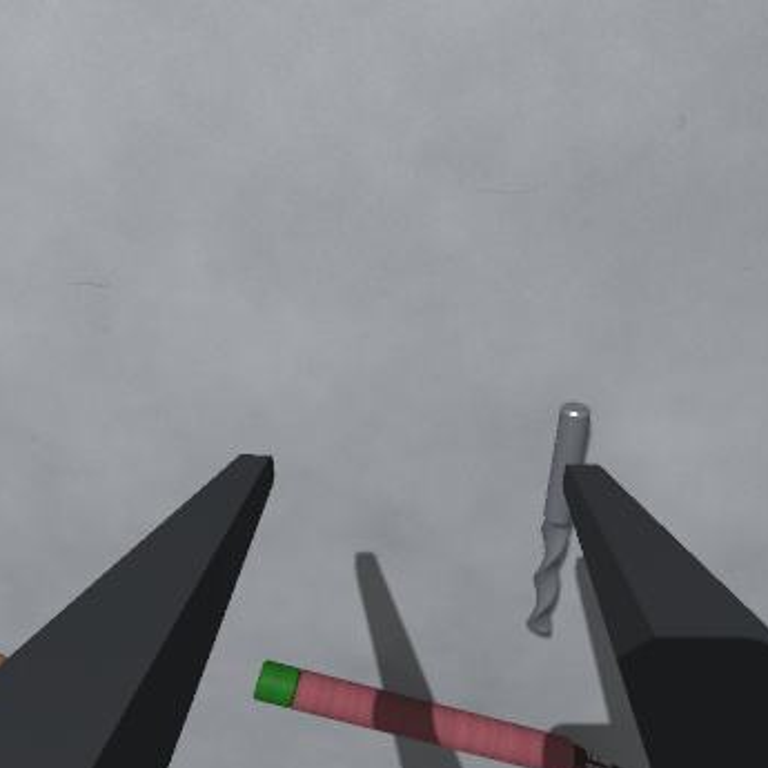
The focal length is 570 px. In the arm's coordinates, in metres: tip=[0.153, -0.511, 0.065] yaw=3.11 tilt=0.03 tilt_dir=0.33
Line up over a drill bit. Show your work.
Drill bit: at (555, 508)
Going straight down, the gripper lands at: (423, 393)
Offset right in the image ≈ 0.037 m
Offset up in the image ≈ -0.031 m
Image right, in the arm's axes = (cos(yaw), sin(yaw)) = (cos(3.11), sin(3.11)) = (-1.000, 0.032)
Image up, in the arm's axes = (-sin(yaw), cos(yaw)) = (-0.032, -1.000)
Move = offset right * image right + offset up * image up = 0.037 * (-1.000, 0.032) + (-0.031) * (-0.032, -1.000) = (-0.036, 0.032) m
New position = tip + move = (0.153, -0.511) + (-0.036, 0.032) = (0.117, -0.479) m
Distance to move = sqrt((-0.036)^2 + 0.032^2) = 0.048 m
Lined up already (within 0.02 m)? 0.048 >= 0.02, so no
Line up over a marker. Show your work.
Marker: at (426, 722)
Going straight down, the gripper lands at: (423, 393)
Offset right in the image ≈ 0.004 m
Offset up in the image ≈ -0.121 m
Image right, in the arm's axes = (cos(yaw), sin(yaw)) = (cos(3.11), sin(3.11)) = (-1.000, 0.032)
Image up, in the arm's axes = (-sin(yaw), cos(yaw)) = (-0.032, -1.000)
Move = offset right * image right + offset up * image up = 0.004 * (-1.000, 0.032) + (-0.121) * (-0.032, -1.000) = (0.000, 0.121) m
New position = tip + move = (0.153, -0.511) + (0.000, 0.121) = (0.153, -0.390) m
Distance to move = sqrt(0.000^2 + 0.121^2) = 0.121 m
Lined up already (within 0.02 m)? 0.121 >= 0.02, so no
